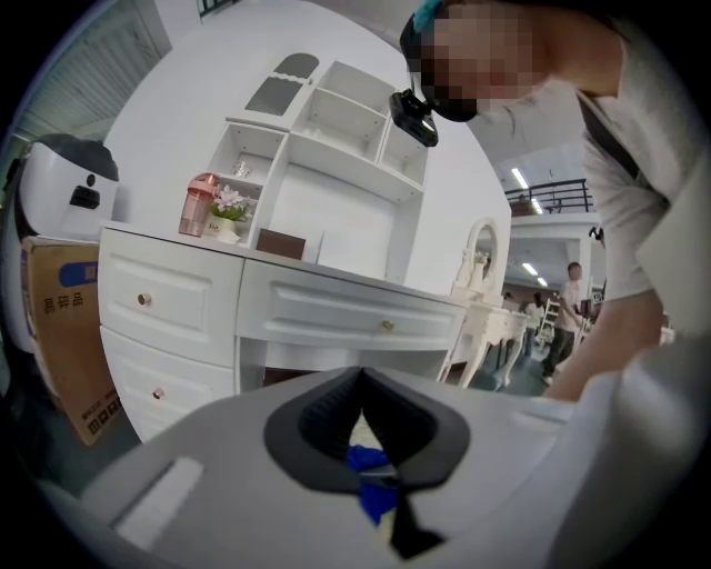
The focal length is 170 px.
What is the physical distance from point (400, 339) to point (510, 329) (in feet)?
4.227

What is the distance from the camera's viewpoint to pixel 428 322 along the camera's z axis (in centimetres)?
42.9

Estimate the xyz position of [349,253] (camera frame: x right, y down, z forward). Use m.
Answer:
(-0.055, -0.173, 0.932)

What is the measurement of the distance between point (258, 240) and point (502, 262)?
2378mm

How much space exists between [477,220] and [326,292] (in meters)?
1.731

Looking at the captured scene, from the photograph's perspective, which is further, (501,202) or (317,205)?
(501,202)

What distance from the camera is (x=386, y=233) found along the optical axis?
101.4 cm

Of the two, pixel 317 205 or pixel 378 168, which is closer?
pixel 378 168

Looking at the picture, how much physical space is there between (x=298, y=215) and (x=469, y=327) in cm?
127.4

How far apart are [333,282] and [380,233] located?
2.514ft

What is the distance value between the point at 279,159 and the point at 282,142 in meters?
0.073

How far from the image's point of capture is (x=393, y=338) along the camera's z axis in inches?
15.50

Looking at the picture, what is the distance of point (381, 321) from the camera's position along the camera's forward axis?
0.372m

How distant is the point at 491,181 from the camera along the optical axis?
144.7 centimetres

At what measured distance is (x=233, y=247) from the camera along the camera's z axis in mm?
244

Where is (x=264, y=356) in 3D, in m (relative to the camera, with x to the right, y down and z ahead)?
(-0.500, 0.381, 0.780)

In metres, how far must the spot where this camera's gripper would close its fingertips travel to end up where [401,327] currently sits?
0.307

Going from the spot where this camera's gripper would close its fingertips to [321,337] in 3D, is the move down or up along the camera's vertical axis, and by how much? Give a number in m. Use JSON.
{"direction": "down", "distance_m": 0.054}

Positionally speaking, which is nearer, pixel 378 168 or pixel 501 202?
pixel 378 168

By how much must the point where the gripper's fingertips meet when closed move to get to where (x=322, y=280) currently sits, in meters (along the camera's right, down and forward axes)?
(-0.076, -0.061, 0.200)

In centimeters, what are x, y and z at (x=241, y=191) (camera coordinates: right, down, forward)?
(-47.7, -37.8, 54.5)

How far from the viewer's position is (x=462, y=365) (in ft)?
5.506

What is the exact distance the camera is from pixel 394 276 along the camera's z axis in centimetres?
92.0

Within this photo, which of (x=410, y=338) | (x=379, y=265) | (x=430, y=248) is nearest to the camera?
(x=410, y=338)

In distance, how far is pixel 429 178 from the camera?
1082 mm

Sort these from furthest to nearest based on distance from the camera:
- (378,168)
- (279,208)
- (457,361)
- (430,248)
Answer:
(457,361) > (430,248) > (279,208) > (378,168)

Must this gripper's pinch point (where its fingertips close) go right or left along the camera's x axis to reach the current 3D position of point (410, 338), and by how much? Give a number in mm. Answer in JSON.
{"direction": "right", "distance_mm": 126}
